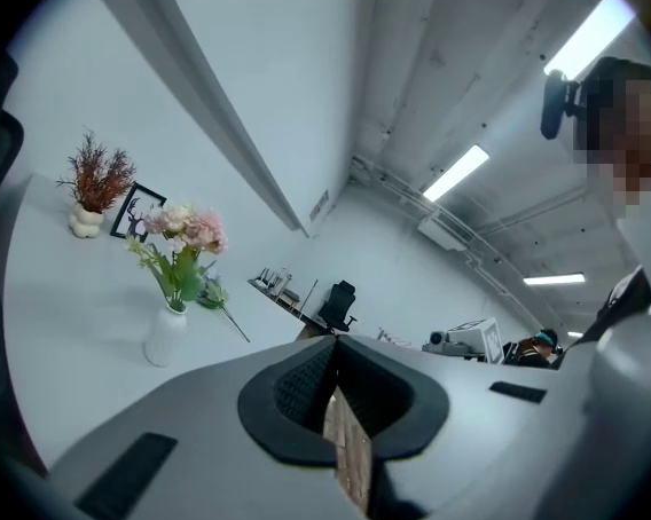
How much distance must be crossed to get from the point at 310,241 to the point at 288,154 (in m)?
2.236

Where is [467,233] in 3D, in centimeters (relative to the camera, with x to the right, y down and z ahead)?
(259.8, -48.8, 259.0)

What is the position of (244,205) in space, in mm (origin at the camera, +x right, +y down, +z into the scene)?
(-724, -482, 1433)

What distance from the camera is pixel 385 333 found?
7.975ft

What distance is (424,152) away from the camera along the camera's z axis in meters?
2.026

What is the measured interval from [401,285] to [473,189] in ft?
7.132

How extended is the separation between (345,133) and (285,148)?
47.42 inches

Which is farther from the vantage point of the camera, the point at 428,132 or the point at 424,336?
the point at 424,336

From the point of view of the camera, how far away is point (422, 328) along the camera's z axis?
3139 millimetres

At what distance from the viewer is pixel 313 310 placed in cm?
330.9

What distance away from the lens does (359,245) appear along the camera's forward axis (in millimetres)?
3410

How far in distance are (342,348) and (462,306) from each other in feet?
14.315

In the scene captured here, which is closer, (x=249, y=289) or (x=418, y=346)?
(x=249, y=289)

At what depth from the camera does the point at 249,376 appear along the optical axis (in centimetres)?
6.4

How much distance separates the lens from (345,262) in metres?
3.388

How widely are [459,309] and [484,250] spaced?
1.393 meters

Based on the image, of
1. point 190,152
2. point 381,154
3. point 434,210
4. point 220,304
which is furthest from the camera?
point 434,210

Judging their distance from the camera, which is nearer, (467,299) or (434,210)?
(434,210)

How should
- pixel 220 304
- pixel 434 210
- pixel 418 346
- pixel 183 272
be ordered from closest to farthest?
pixel 183 272 → pixel 220 304 → pixel 434 210 → pixel 418 346

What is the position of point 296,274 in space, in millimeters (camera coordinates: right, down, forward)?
(-581, 285, 3403)

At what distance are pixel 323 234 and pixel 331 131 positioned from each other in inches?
81.10

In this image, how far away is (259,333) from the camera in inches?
22.45

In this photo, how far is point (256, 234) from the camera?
74.29 inches
